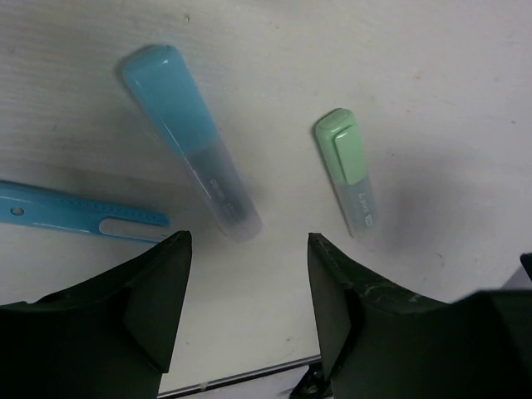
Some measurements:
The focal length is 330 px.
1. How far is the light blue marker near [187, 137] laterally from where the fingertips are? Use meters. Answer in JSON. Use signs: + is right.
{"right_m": -0.027}
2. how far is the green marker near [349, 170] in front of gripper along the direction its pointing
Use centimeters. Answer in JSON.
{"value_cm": 5.7}
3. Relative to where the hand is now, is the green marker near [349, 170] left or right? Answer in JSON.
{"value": "right"}
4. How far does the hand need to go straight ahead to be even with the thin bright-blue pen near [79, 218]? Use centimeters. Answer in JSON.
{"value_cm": 0.8}
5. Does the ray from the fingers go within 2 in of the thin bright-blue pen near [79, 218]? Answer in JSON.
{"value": false}
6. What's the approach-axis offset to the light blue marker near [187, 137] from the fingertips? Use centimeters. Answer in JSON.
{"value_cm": 3.1}
